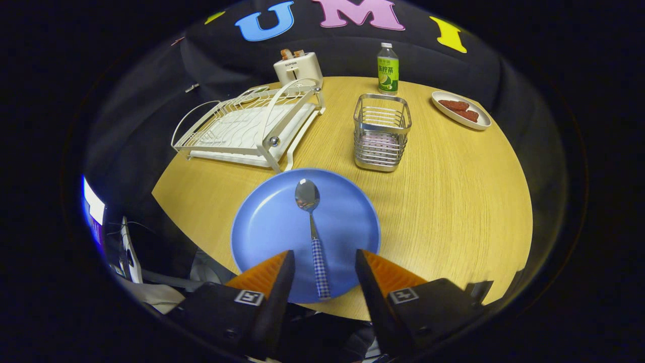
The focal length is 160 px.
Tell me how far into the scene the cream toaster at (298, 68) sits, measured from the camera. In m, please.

0.342m or so.

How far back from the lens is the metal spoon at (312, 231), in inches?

That's 7.9in.

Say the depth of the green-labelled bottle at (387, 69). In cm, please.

31.3cm from the camera.

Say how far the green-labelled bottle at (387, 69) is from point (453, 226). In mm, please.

I get 454mm.

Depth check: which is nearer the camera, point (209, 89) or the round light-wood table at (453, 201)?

Pretty sure it's the round light-wood table at (453, 201).

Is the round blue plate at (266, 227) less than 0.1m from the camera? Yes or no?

No

